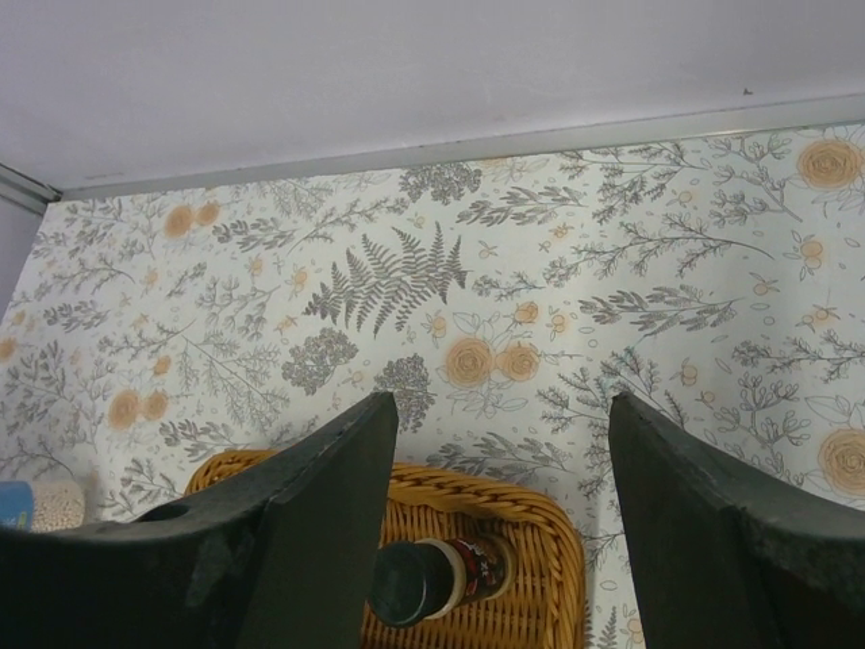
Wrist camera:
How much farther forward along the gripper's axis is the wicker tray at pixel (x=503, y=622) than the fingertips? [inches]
Looks like 0.5 in.
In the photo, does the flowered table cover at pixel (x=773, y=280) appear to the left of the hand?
No.
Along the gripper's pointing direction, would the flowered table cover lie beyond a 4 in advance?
Yes.
